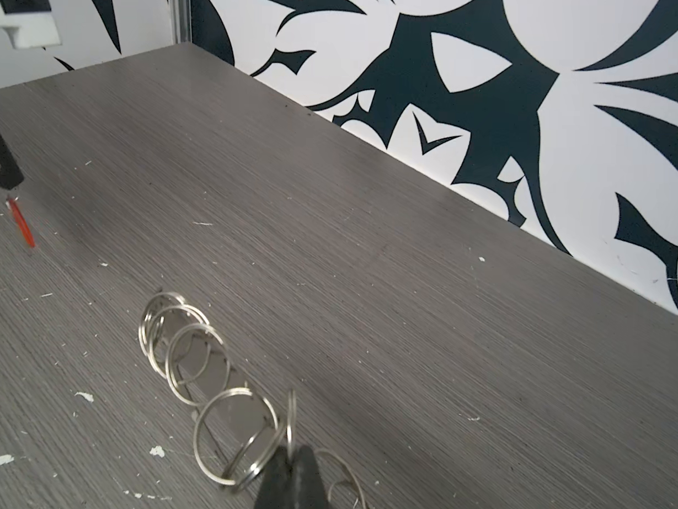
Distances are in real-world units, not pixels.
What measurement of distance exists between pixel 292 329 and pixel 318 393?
6.5cm

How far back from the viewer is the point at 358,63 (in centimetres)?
63.0

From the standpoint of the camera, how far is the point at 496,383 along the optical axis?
387mm

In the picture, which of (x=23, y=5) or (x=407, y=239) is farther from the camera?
(x=407, y=239)

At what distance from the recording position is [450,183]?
0.64 meters

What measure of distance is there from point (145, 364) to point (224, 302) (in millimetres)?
91

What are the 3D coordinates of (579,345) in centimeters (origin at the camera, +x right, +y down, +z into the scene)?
(26.2, 9.5, 44.9)

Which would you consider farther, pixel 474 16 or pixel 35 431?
pixel 474 16

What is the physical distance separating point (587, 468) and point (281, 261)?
33.4cm

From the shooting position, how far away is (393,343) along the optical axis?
1.271ft

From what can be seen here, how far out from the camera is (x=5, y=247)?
344 mm

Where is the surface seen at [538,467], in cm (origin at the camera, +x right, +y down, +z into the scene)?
(16.7, 17.1, 34.2)

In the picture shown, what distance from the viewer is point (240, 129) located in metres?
0.59

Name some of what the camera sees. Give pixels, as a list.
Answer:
- linked silvery keyrings (198,362)

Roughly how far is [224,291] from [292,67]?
492 millimetres

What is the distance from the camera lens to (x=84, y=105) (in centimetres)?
53.5

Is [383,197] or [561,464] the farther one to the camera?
[383,197]

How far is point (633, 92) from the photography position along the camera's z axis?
47.7 centimetres
